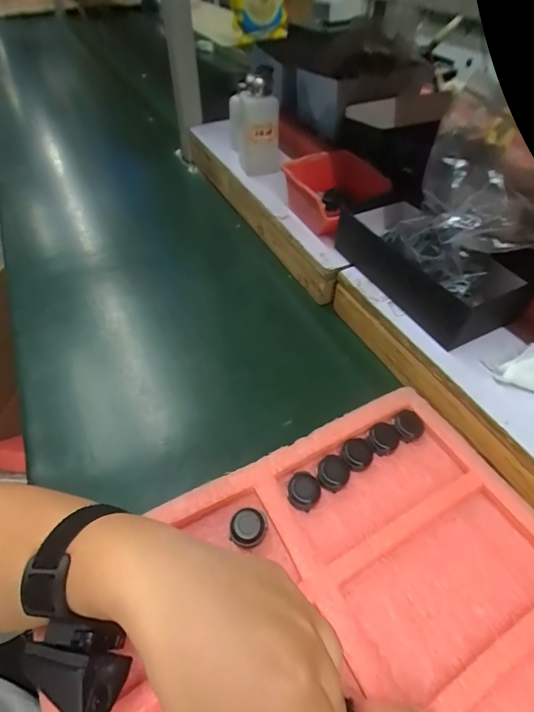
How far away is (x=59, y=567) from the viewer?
211 millimetres

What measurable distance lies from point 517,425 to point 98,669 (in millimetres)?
347

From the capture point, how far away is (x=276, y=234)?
1.760ft

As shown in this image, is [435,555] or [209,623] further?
[435,555]

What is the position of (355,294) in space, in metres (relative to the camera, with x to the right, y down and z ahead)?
(0.103, -0.071, 0.434)

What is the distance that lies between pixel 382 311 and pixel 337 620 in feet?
0.948

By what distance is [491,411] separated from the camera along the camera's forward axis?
331 millimetres

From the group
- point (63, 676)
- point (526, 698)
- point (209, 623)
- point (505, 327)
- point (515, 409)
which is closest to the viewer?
point (209, 623)

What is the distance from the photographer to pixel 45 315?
0.485 m

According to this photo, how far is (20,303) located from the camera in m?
0.483

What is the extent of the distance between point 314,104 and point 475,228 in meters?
0.456

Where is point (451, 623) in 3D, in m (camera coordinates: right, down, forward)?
(0.135, 0.196, 0.274)

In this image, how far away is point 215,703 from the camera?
0.167 metres

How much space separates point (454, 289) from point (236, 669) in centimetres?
35.8

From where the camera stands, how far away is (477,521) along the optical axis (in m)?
0.317

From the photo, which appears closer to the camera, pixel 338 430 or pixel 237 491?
pixel 237 491

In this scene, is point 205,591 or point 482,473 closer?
point 205,591

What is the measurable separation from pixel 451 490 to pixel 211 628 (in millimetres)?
240

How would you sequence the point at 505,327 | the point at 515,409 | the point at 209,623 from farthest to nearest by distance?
the point at 505,327
the point at 515,409
the point at 209,623

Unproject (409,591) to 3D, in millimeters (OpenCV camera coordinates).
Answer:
(109, 180, 286)

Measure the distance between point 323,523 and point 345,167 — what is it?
45.0 cm

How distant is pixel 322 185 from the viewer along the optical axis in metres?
0.537

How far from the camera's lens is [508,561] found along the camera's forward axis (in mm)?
299
